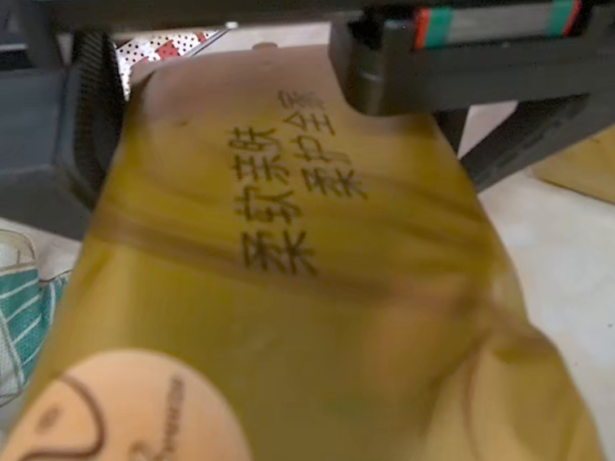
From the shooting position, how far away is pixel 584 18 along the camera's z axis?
93 millimetres

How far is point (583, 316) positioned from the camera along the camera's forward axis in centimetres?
22.9

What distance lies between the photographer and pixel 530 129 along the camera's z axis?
12.9cm

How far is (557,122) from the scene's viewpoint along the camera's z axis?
121 millimetres

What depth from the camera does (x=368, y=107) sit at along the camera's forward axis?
0.099m

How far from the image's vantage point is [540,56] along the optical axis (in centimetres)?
9.6

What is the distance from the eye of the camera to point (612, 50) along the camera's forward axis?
100mm
